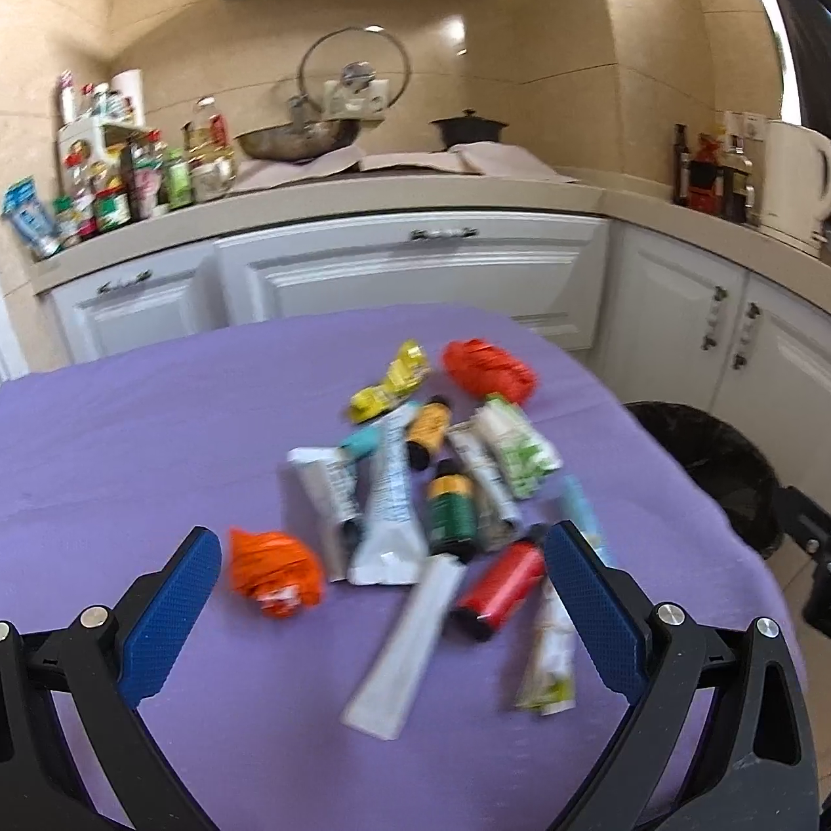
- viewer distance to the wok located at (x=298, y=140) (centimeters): 69
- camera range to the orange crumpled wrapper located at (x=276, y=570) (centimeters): 17
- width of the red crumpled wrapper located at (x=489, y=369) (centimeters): 5
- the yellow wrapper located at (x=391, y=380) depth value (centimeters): 33
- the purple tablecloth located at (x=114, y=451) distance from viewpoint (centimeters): 30
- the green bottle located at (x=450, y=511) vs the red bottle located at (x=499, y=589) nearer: red bottle
